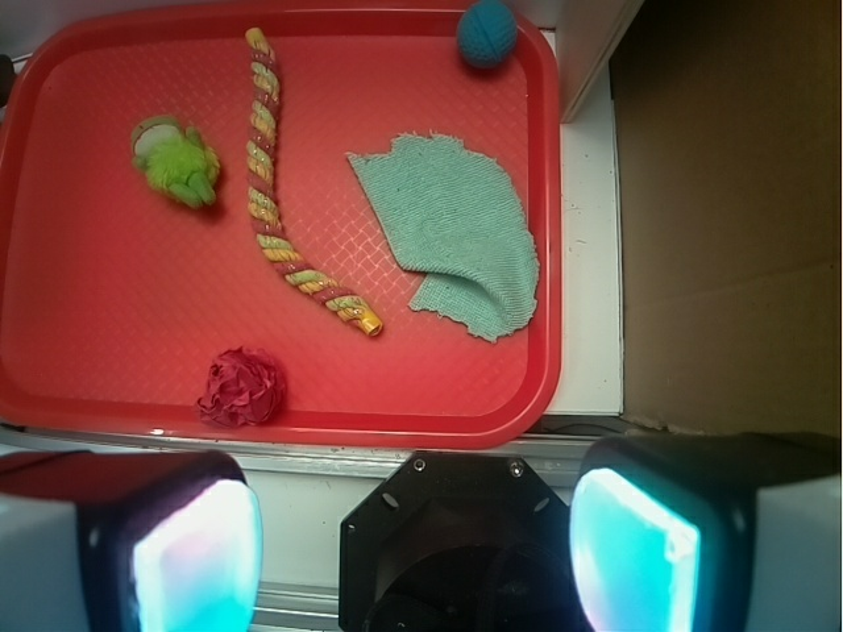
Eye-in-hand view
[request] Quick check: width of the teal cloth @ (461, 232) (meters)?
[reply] 0.091 meters or so.
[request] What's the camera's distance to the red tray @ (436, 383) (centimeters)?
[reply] I'd say 28.3 centimeters.
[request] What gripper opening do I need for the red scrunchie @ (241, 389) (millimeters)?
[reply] Close to 46 millimeters.
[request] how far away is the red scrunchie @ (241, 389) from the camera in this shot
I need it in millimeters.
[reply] Looks like 252 millimeters.
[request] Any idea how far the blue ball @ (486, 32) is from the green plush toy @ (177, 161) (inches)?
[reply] Around 8.5 inches, point to point.
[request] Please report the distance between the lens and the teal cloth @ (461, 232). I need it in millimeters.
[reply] It's roughly 286 millimeters from the lens.
